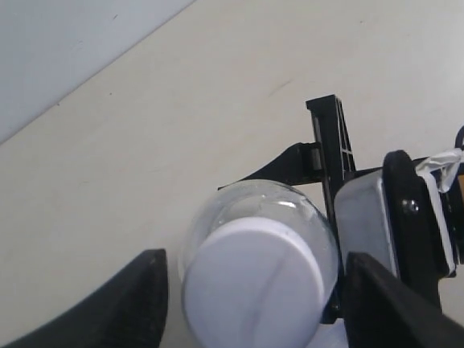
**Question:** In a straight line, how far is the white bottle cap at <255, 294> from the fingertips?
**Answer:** 13 mm

